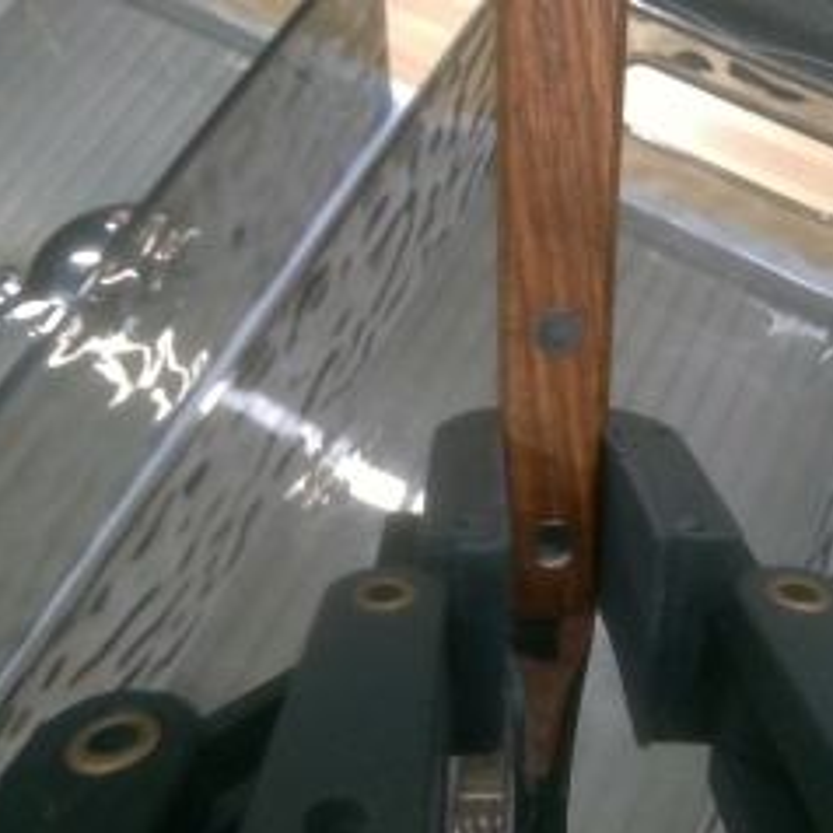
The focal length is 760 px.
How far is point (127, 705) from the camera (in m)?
0.062
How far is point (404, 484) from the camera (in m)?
0.236
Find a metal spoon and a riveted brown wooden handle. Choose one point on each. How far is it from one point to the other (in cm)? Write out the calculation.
Metal spoon: at (64, 267), depth ≈ 25.1 cm
Riveted brown wooden handle: at (561, 36), depth ≈ 7.4 cm
Offset across the image ≈ 14.7 cm
Depth offset = 25.1 - 7.4 = 17.7 cm
Straight-line distance = √(offset across the image² + depth offset²) = √(14.7² + 17.7²) = 23.0 cm
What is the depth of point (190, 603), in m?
0.202
